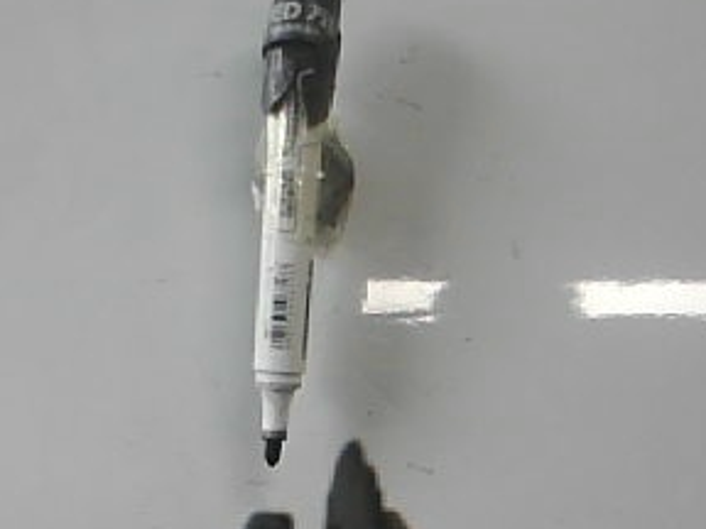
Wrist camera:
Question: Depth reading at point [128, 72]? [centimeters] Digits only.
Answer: 35.8

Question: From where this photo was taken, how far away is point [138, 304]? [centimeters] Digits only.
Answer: 35.0

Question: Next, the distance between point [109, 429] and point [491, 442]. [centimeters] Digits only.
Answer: 11.2

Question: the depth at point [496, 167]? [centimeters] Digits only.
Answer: 36.2

